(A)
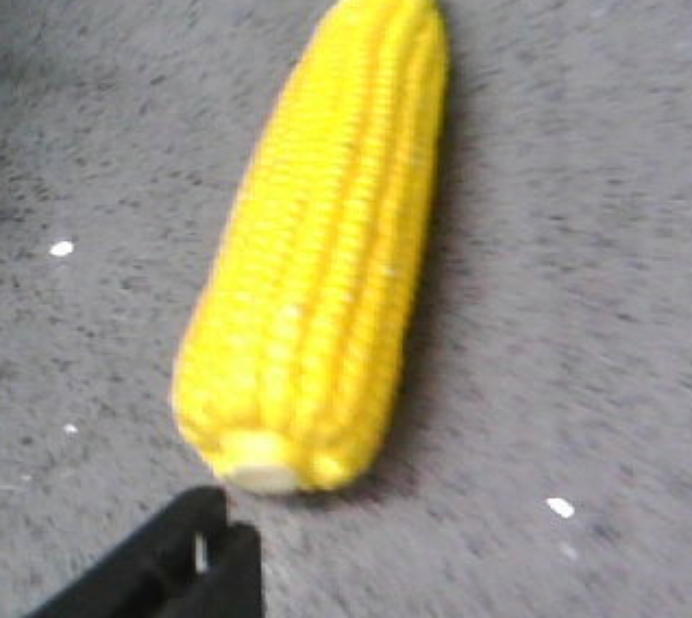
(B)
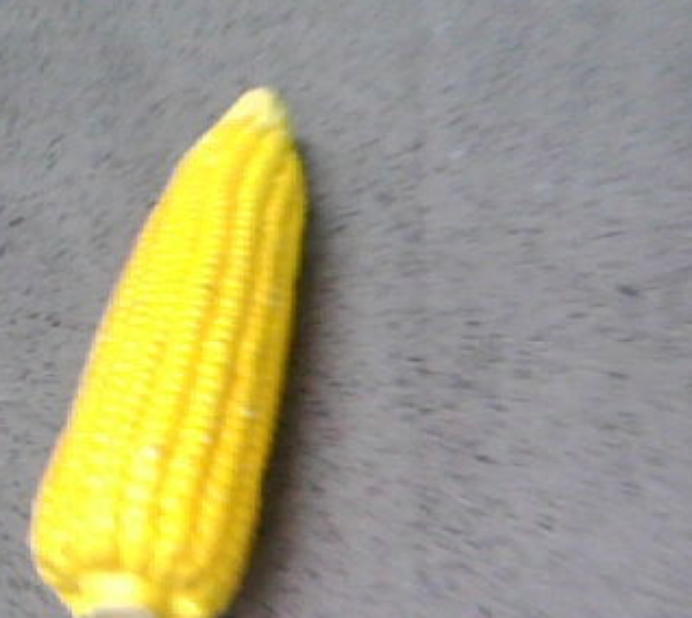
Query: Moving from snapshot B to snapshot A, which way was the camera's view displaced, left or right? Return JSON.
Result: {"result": "left"}
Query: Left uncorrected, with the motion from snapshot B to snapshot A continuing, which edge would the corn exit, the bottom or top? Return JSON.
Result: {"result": "top"}
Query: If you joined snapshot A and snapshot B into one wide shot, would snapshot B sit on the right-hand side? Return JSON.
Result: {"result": "yes"}
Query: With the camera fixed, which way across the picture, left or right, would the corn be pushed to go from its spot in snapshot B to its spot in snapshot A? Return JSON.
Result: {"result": "right"}
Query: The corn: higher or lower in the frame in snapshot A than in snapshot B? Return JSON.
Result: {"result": "higher"}
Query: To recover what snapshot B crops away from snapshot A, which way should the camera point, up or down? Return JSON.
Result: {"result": "down"}
